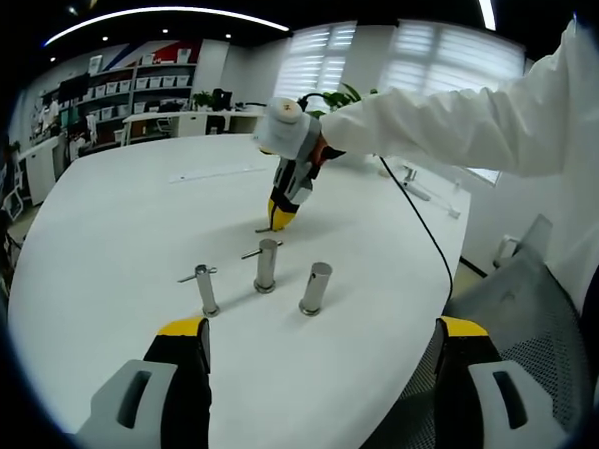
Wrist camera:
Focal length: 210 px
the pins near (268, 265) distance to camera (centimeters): 22
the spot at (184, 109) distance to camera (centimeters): 291
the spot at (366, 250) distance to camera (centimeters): 36
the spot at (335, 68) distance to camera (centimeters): 254
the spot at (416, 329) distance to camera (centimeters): 22
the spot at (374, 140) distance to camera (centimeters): 25
